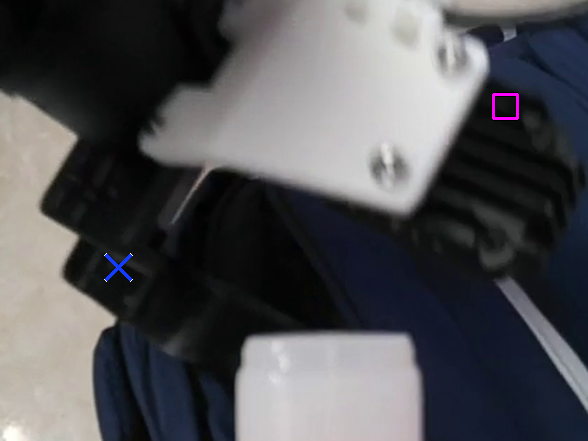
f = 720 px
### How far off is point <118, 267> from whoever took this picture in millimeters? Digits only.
202

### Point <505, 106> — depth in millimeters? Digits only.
130

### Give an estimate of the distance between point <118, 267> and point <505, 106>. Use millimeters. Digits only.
120

